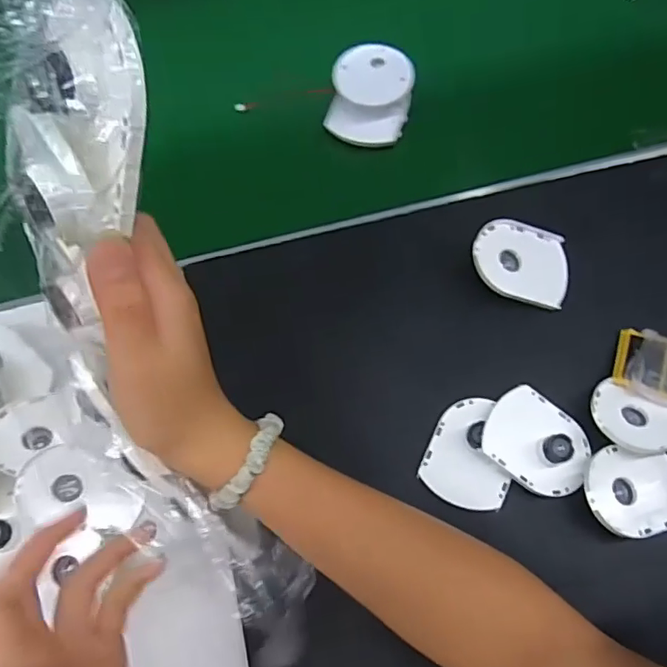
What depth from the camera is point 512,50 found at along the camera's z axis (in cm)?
71.2

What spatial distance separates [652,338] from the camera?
37.9cm

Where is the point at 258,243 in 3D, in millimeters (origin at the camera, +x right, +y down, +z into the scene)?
(-57, -68, 470)

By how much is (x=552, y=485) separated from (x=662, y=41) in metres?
0.522

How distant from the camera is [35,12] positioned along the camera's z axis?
157mm

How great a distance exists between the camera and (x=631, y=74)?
2.054ft

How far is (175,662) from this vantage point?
336 mm

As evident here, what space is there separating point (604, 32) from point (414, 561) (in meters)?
0.640

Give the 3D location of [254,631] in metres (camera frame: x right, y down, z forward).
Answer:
(-0.050, 0.193, 0.337)

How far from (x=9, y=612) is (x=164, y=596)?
0.437 feet

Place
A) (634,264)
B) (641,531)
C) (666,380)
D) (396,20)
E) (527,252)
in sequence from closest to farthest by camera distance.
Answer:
(641,531) < (666,380) < (527,252) < (634,264) < (396,20)

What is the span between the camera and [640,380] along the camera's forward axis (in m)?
0.354

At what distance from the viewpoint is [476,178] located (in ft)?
2.494

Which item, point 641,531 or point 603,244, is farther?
point 603,244

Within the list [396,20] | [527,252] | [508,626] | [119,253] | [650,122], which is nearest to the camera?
[119,253]

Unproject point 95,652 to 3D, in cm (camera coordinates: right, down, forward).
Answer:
(-10.7, 14.6, 24.4)

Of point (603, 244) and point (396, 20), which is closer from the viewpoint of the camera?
point (603, 244)

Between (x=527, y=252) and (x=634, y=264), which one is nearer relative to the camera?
(x=527, y=252)

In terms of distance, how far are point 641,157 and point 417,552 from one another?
1.264 ft

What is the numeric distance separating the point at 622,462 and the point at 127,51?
33.7 centimetres

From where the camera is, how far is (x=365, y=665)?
16.61 inches

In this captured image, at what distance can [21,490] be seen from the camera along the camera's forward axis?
373 millimetres

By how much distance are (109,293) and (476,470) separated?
9.94 inches
